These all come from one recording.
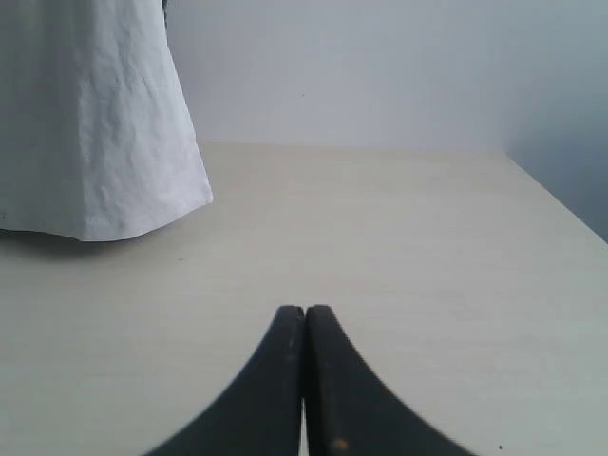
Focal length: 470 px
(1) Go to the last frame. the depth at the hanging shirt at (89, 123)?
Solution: Around 15.3 inches.
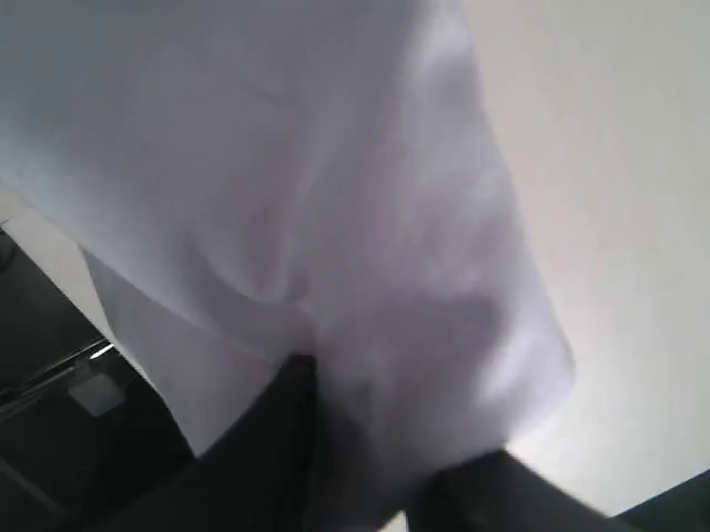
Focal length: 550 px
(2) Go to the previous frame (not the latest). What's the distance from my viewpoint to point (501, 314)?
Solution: Around 16.7 inches.
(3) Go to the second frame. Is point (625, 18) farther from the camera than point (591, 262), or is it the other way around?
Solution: Point (591, 262).
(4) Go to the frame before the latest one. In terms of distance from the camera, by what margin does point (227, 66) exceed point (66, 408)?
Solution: Around 14.0 inches.
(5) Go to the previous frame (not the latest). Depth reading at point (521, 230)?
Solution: Around 22.2 inches.
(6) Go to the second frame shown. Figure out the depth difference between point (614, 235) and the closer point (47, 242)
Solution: Around 2.0 inches.
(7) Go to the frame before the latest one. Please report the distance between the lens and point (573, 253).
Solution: Around 20.9 inches.
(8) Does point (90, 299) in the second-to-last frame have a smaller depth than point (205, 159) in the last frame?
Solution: No.
